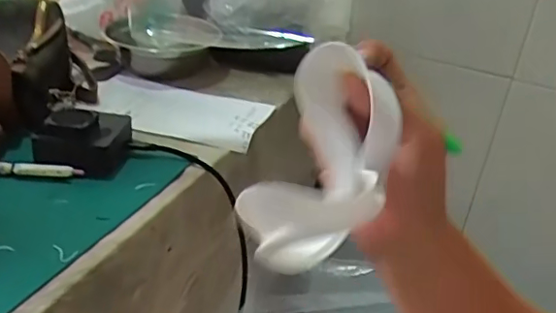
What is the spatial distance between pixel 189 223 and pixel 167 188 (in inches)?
2.17

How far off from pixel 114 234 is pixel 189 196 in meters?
0.101

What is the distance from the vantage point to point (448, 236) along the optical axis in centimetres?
32.0

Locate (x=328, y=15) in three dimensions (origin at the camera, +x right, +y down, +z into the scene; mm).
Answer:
(75, -209, 820)

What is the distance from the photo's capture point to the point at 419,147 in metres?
0.294

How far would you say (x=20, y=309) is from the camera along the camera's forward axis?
1.258 ft

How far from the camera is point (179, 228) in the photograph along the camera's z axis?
1.783 ft

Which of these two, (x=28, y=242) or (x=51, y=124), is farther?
(x=51, y=124)

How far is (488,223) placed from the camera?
103.0 centimetres

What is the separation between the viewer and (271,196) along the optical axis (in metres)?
0.244

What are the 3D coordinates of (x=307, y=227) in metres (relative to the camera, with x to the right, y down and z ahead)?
(0.013, 0.032, 0.250)

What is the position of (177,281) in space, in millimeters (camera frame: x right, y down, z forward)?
(-107, 132, 585)

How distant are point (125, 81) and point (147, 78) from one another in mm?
31

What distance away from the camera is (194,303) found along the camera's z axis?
25.37 inches

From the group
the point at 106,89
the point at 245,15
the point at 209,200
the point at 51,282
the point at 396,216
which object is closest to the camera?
the point at 396,216

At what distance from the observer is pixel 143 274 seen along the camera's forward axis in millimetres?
490

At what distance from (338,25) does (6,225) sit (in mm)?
569

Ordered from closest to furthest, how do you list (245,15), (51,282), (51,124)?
1. (51,282)
2. (51,124)
3. (245,15)

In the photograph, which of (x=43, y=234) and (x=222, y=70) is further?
(x=222, y=70)

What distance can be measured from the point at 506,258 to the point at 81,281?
34.52 inches

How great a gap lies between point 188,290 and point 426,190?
39.2 centimetres

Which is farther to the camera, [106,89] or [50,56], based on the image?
[106,89]

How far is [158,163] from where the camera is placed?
1.822 ft
